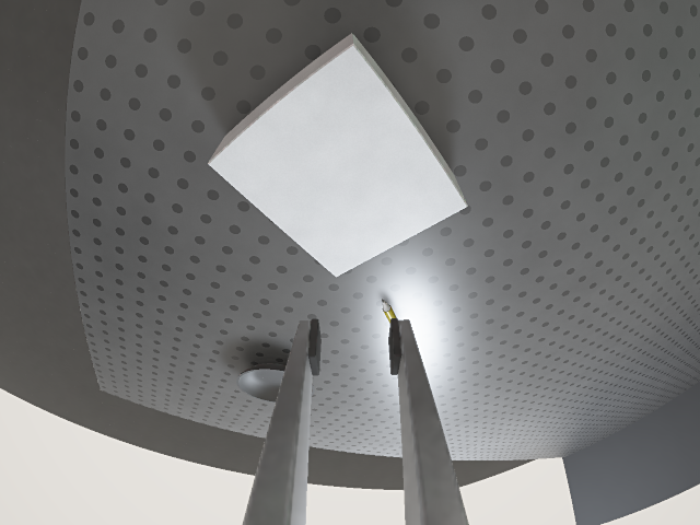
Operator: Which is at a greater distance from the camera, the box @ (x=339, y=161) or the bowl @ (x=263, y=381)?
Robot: the bowl
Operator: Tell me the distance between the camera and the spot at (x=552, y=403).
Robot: about 57.1 cm
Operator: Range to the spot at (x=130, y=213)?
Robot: about 26.2 cm
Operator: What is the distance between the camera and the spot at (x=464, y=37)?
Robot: about 17.6 cm
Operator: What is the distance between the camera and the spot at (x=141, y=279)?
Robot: about 31.9 cm
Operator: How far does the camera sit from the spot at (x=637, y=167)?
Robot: about 22.9 cm
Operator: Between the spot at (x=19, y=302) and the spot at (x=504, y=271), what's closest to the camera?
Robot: the spot at (x=504, y=271)
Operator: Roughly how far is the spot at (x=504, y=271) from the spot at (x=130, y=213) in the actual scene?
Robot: about 33.7 cm
